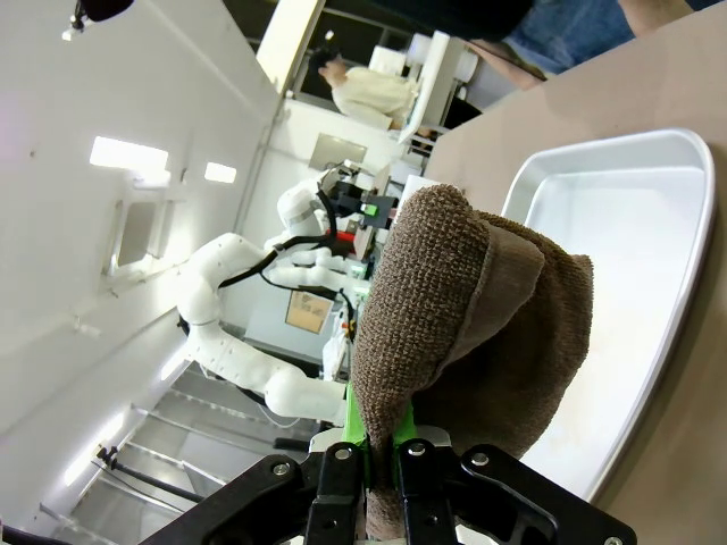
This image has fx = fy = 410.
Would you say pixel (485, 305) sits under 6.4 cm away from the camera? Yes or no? no
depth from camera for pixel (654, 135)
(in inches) 9.4
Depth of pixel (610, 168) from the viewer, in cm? 32.6
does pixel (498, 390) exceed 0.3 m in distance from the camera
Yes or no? no
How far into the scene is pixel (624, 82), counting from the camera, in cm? 31.8
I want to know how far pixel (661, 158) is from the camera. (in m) 0.246
